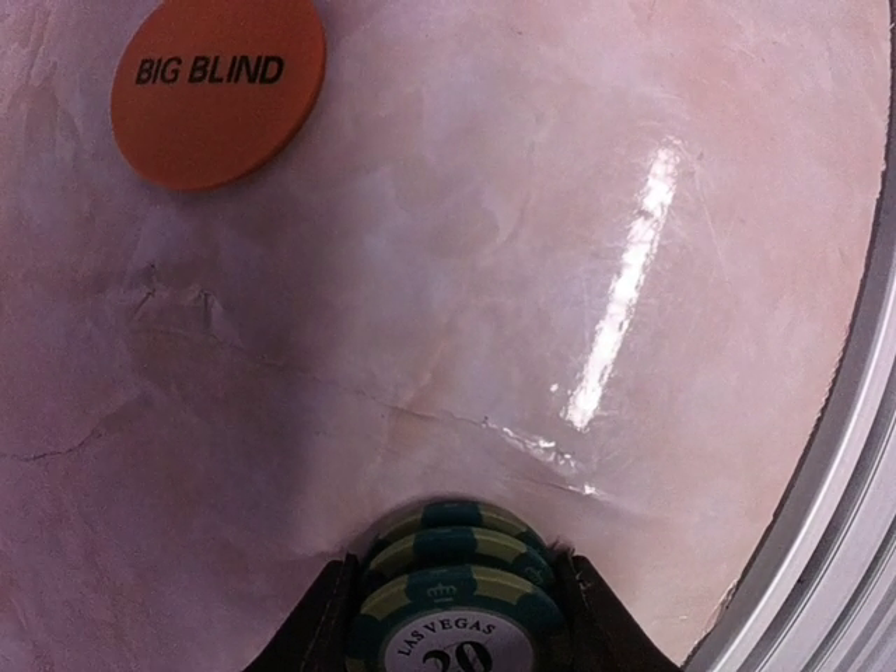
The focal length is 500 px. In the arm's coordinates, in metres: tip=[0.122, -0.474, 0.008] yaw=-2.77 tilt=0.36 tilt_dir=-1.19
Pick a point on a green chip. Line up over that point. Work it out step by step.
Green chip: pixel (468, 616)
Going straight down, the gripper lands at: (455, 581)
Offset right in the image ≈ 0.002 m
Offset up in the image ≈ 0.008 m (measured in the arm's xy plane; from this camera angle, the point appears below the landing spot)
Image right, in the arm's axes = (cos(yaw), sin(yaw)) = (cos(-2.77), sin(-2.77)) = (-0.932, -0.363)
Image up, in the arm's axes = (-sin(yaw), cos(yaw)) = (0.363, -0.932)
Move = offset right × image right + offset up × image up = 0.002 × (-0.932, -0.363) + 0.008 × (0.363, -0.932) = (0.001, -0.008) m
Target = tip + move = (0.122, -0.474) + (0.001, -0.008) = (0.123, -0.482) m
Distance to move = √(0.001² + (-0.008)²) = 0.008 m
Lined up before moving (within 0.02 m)? 0.008 < 0.02, so yes
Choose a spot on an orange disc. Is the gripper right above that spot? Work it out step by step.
Orange disc: pixel (219, 77)
Going straight down, the gripper lands at: (455, 581)
Offset right in the image ≈ -0.044 m
Offset up in the image ≈ 0.104 m
Image right, in the arm's axes = (cos(yaw), sin(yaw)) = (cos(-2.77), sin(-2.77)) = (-0.932, -0.363)
Image up, in the arm's axes = (-sin(yaw), cos(yaw)) = (0.363, -0.932)
Move = offset right × image right + offset up × image up = -0.044 × (-0.932, -0.363) + 0.104 × (0.363, -0.932) = (0.079, -0.081) m
Target = tip + move = (0.122, -0.474) + (0.079, -0.081) = (0.201, -0.555) m
Distance to move = √(0.079² + (-0.081)²) = 0.113 m
Lined up (within 0.02 m)? 0.113 ≥ 0.02, so no
